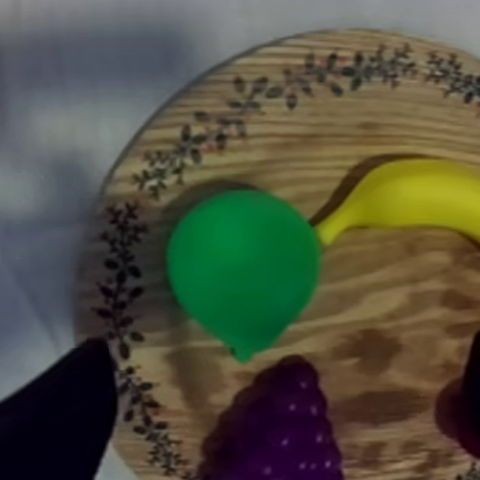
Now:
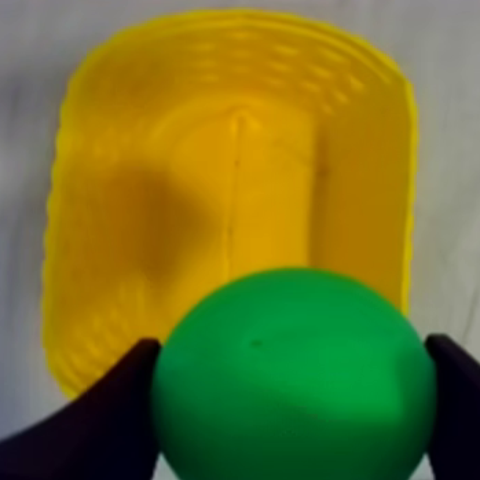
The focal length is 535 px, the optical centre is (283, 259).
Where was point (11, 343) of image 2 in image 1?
out of view
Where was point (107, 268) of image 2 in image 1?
out of view
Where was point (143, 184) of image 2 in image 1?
out of view
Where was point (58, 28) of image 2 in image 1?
out of view
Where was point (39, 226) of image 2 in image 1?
out of view
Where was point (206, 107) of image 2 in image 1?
out of view
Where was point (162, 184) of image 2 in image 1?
out of view
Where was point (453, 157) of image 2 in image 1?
out of view
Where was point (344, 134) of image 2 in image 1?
out of view
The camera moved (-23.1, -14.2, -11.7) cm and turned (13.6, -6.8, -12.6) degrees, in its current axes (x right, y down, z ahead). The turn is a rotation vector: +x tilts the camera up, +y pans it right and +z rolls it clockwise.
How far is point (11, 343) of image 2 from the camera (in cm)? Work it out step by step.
Same point in image 1: out of view, so can't triangulate
Depth ≈ 36.6 cm
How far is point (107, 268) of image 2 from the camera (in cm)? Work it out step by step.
Same point in image 1: out of view, so can't triangulate
Depth ≈ 30.8 cm
